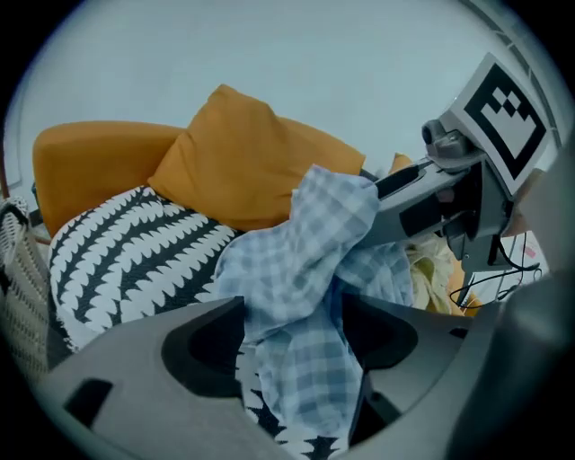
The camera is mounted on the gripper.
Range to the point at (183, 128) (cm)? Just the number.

22.5

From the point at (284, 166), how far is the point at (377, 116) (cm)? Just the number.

45.6

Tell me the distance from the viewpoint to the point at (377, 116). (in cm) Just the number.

36.4

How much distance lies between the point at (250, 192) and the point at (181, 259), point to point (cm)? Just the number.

16.6

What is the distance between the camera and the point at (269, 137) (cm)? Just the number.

25.6

